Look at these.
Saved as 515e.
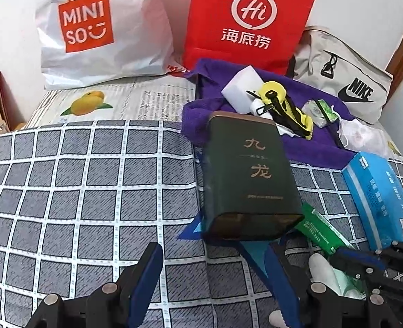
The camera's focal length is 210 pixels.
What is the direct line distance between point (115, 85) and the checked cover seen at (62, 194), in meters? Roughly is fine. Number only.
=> 0.22
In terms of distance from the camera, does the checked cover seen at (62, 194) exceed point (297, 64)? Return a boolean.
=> False
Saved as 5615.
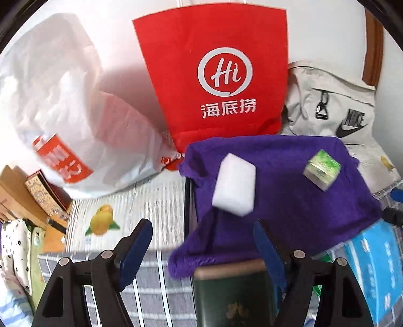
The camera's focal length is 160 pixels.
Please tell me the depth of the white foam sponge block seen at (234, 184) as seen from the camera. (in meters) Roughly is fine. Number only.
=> 0.21
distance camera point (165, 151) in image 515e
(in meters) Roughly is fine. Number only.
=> 0.24
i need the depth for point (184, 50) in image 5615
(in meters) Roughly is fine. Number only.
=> 0.19
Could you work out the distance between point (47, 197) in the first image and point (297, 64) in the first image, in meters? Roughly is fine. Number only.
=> 0.53
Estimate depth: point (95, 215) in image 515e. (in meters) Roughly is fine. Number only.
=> 0.19
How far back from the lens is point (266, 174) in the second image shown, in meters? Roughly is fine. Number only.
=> 0.27
